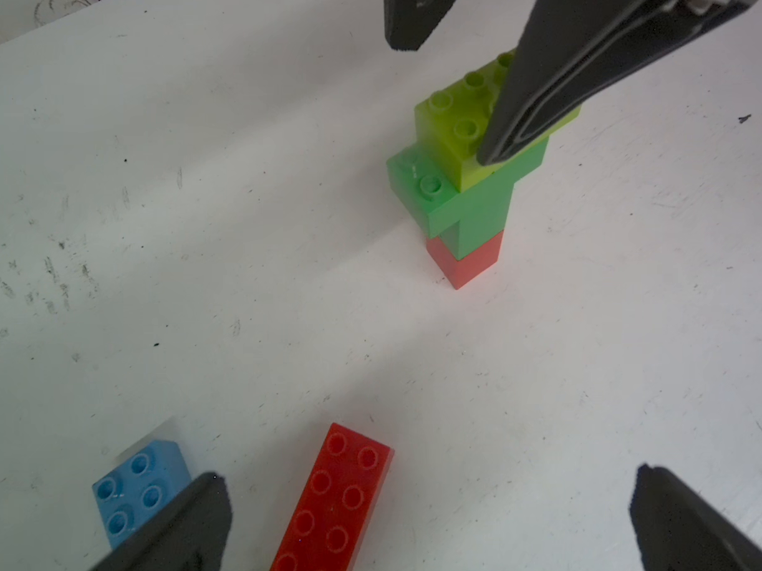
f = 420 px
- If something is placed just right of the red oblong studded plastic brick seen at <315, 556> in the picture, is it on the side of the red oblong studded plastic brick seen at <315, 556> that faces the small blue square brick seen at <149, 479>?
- No
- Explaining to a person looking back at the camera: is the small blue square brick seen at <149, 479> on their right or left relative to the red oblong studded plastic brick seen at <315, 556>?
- Right
